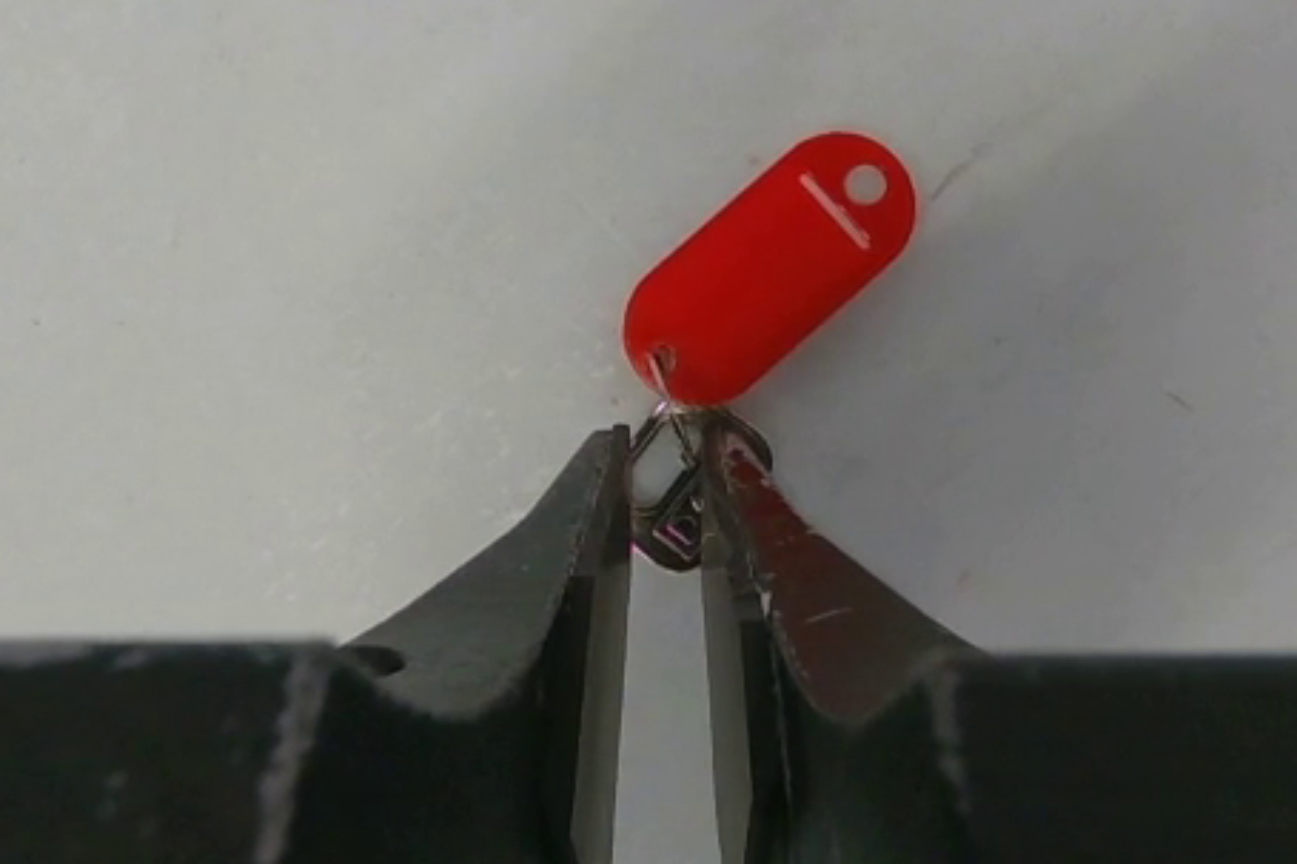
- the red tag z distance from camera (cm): 16.0
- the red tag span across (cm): 2.1
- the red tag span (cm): 4.8
